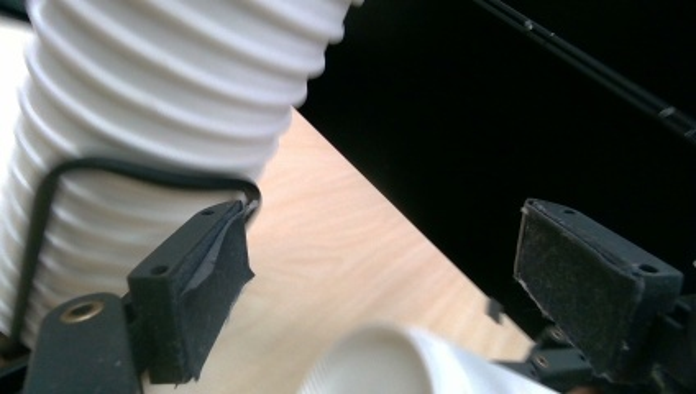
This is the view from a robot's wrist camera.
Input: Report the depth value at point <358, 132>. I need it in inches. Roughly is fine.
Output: 51
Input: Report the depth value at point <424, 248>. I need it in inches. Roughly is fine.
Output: 19
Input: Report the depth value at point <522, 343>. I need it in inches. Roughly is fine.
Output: 17
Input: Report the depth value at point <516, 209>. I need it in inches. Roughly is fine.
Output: 42
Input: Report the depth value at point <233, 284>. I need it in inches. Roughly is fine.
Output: 4
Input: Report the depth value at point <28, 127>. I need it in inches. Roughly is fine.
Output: 4
